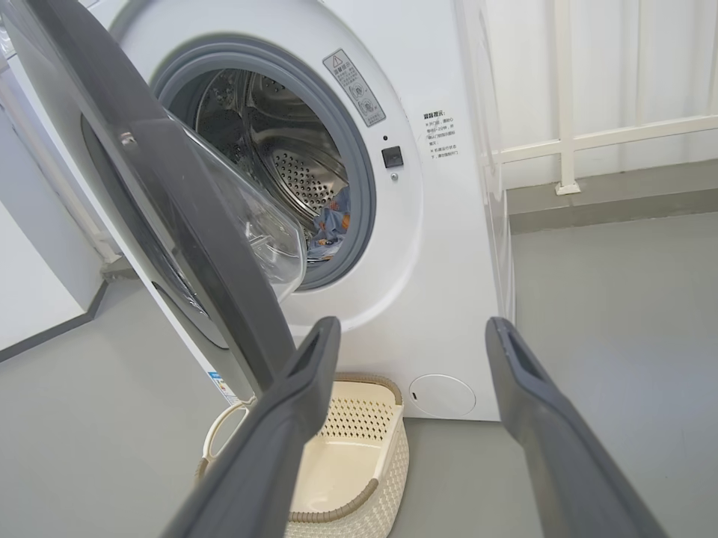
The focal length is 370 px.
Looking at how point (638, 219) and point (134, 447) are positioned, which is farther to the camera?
point (638, 219)

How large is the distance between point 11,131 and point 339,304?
152.3cm

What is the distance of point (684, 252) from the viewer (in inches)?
29.20

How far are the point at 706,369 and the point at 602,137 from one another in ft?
2.277

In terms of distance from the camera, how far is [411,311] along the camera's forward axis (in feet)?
1.542

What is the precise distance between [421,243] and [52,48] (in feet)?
1.091

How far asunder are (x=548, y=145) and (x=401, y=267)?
0.778 m

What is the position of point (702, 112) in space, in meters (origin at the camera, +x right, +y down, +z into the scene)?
(0.919, -0.423, 0.846)

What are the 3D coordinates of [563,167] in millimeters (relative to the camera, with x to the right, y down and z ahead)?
(588, -293, 978)

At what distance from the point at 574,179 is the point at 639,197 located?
0.203 metres

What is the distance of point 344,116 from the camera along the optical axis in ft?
1.287

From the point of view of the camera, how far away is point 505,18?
906 mm

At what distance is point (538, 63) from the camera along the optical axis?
92.2 cm

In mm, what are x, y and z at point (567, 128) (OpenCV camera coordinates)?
(572, -388, 932)

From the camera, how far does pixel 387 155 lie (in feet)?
1.309

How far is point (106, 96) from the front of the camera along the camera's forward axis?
0.182m

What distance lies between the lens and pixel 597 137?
0.924 m

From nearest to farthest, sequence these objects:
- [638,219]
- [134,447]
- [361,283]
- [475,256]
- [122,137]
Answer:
1. [122,137]
2. [475,256]
3. [361,283]
4. [134,447]
5. [638,219]

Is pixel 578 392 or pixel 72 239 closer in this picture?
pixel 578 392

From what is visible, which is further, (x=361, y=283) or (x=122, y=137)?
(x=361, y=283)

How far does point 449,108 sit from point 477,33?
0.559ft

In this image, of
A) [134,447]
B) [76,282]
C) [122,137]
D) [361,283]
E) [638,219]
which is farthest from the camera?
[76,282]

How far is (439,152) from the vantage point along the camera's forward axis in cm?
36.2
